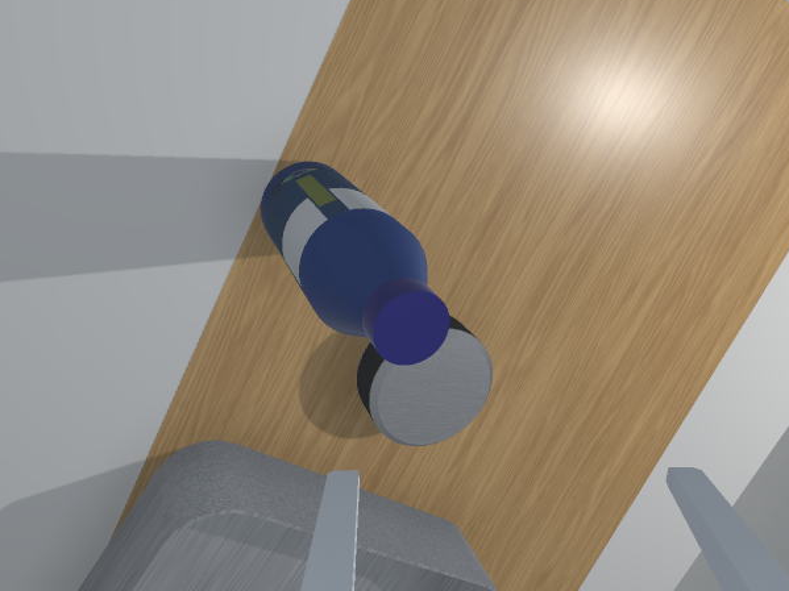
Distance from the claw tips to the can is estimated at 11 inches.
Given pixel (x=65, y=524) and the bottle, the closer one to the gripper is the bottle.
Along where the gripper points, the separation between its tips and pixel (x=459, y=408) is 10 inches.
